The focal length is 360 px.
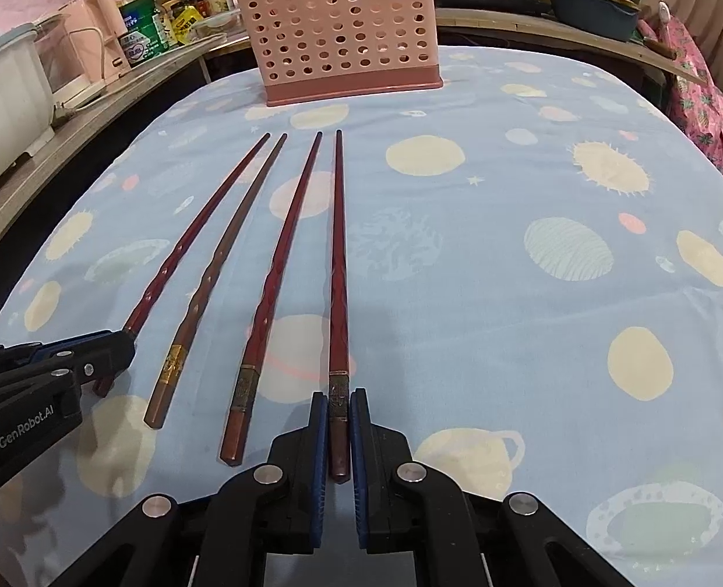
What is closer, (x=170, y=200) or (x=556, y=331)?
(x=556, y=331)

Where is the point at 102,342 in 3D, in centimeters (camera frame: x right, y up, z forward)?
(-11.5, -2.0, 13.0)

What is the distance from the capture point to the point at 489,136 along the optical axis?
237mm

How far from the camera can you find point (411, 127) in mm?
256

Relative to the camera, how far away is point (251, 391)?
0.439 ft

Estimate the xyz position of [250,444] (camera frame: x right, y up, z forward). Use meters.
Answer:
(-0.041, -0.056, 0.122)

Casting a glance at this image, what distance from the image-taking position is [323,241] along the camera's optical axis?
0.186 m

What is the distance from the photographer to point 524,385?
0.402 feet

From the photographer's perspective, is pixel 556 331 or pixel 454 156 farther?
pixel 454 156

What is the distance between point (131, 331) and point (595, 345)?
8.77 inches

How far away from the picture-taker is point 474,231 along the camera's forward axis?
0.176m

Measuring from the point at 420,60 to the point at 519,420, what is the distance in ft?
1.086

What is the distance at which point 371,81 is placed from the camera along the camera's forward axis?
1.034 ft

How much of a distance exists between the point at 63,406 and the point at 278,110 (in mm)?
333

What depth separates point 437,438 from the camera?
0.116 m

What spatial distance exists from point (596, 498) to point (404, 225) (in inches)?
6.03

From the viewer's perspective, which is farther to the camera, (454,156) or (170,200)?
(170,200)
